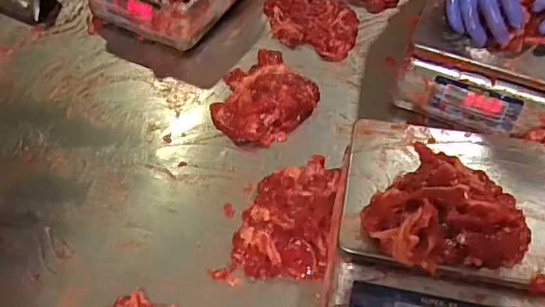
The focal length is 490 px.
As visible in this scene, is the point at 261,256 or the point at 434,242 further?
the point at 261,256

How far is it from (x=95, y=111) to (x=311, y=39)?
0.38m

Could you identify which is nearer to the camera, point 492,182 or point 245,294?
point 492,182

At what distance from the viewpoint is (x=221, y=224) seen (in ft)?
2.10

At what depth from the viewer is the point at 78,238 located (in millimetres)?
637

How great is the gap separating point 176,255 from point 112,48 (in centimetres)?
43.5

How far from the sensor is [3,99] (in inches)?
30.51

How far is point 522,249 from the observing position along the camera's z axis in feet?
1.59

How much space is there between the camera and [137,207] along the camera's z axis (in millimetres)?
668

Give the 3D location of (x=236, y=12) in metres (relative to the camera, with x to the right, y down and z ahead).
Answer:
(-0.067, -0.263, 0.918)

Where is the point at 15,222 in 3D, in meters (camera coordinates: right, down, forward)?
(-0.338, 0.091, 0.645)

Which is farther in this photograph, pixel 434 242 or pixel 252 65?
pixel 252 65

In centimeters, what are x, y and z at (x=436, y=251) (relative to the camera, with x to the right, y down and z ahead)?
(15.9, 9.5, 47.6)

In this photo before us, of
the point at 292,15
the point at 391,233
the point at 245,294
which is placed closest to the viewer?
the point at 391,233

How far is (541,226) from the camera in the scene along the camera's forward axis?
50.5 cm

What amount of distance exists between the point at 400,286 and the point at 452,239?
0.07m

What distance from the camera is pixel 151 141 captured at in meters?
0.73

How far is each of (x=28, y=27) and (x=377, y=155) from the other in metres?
0.73

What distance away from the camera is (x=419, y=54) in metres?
0.70

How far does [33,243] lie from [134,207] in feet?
0.43

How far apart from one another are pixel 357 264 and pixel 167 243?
254 millimetres

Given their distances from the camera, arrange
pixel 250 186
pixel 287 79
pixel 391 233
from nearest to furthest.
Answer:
pixel 391 233
pixel 250 186
pixel 287 79

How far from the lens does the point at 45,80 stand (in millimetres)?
824
